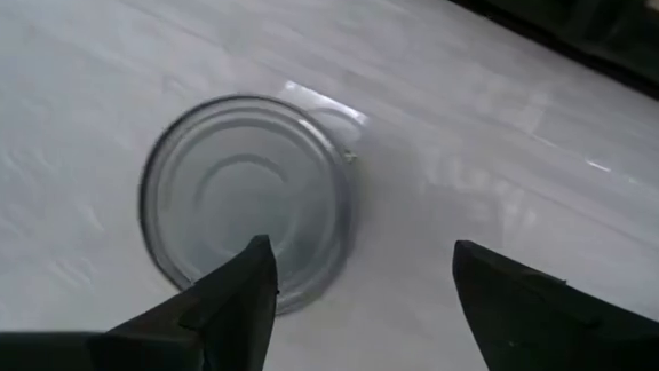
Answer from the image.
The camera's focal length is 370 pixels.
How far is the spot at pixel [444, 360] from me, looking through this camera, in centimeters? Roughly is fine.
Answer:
Approx. 15 cm.
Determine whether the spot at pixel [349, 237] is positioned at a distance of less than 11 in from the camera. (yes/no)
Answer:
Yes.
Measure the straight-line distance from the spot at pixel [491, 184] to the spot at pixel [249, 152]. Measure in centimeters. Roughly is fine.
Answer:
Approx. 10 cm.
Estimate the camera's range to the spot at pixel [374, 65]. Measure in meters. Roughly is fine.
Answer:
Approx. 0.15 m.
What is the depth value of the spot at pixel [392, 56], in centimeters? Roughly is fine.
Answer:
Approx. 15 cm.
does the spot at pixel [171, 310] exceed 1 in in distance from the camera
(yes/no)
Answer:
Yes.
